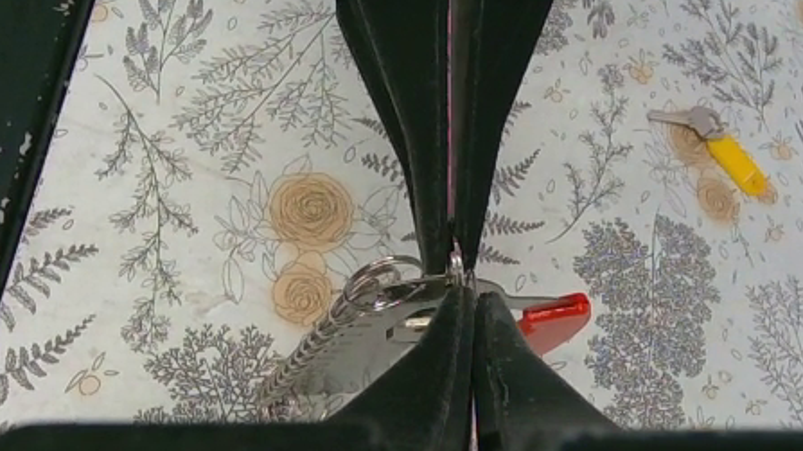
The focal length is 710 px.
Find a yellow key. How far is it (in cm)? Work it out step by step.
Location: (726, 150)
Opposite edges: (716, 139), (763, 194)
Size in the image = √((763 - 716)² + (194 - 139)²) = 72 px
Actual size ≈ 4.4 cm
Distance = focal length × actual size / size in the image = 710 × 4.4 / 72 = 43.4 cm
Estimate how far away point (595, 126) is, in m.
0.405
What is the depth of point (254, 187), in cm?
32.2
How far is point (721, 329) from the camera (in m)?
0.383
